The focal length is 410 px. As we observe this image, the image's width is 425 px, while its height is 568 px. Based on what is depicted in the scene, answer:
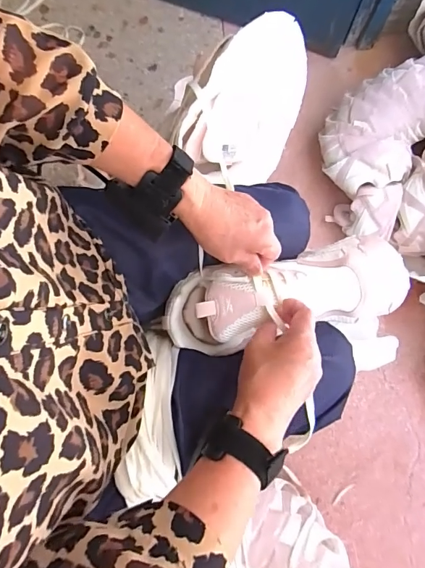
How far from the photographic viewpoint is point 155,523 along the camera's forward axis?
0.288 metres

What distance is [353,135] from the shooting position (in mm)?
809

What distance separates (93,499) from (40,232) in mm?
206

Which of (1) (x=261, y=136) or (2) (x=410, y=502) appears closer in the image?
(1) (x=261, y=136)

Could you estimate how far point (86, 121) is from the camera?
11.36 inches

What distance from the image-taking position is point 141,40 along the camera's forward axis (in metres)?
0.962

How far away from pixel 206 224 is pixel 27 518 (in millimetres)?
231

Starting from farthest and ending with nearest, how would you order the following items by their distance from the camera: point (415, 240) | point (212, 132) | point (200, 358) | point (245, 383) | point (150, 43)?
point (150, 43)
point (415, 240)
point (212, 132)
point (200, 358)
point (245, 383)

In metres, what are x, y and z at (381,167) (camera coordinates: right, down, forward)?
(0.335, -0.232, 0.786)

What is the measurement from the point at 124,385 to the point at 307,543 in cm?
52.9

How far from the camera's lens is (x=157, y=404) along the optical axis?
16.56 inches

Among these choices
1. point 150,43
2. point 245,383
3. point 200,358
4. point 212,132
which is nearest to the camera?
point 245,383

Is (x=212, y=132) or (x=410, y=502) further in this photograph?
(x=410, y=502)

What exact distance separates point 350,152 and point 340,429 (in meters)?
0.551

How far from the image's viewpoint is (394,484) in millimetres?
834

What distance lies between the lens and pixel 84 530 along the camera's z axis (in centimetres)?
28.6

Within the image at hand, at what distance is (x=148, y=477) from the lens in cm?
40.6

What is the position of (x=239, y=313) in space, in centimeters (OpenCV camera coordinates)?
(2.8, 2.9, 43.1)

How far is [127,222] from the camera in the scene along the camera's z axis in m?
0.416

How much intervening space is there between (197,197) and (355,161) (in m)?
0.573

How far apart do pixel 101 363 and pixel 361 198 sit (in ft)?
2.111

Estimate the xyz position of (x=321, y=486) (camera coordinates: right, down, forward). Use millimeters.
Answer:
(215, 391, 833)

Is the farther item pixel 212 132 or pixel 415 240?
pixel 415 240
